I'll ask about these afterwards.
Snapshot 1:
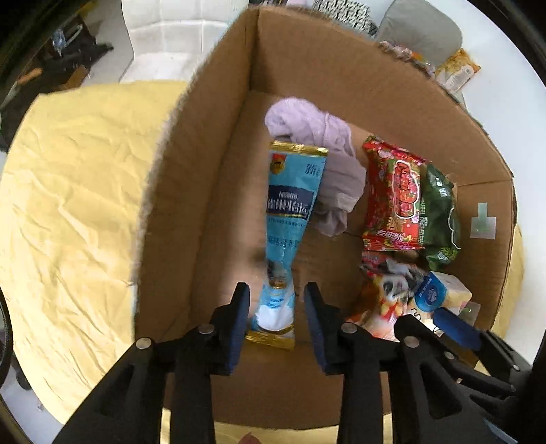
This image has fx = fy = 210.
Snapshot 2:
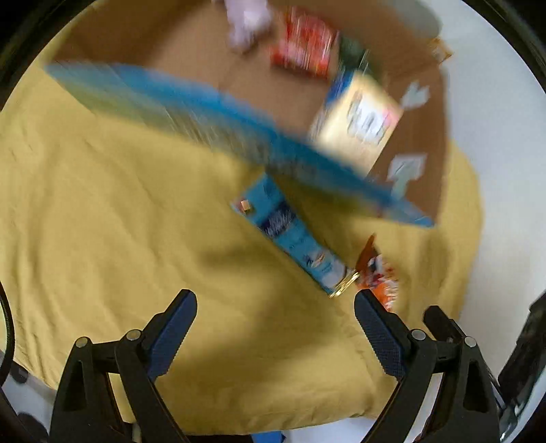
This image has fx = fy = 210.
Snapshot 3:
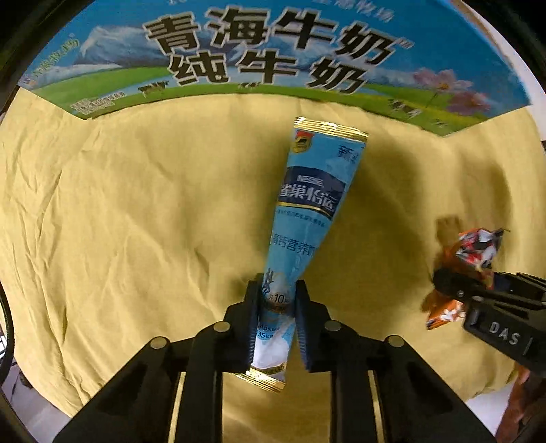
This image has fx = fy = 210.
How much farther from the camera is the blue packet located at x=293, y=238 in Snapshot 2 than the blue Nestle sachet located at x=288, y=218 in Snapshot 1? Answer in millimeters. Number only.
46
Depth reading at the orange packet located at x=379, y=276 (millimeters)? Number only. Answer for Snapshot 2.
222
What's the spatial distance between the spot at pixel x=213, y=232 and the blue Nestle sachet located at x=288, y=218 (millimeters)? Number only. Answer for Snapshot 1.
69
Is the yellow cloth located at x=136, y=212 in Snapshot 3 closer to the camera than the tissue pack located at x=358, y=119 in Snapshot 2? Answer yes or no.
Yes
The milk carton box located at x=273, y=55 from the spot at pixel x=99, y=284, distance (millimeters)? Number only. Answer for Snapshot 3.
183
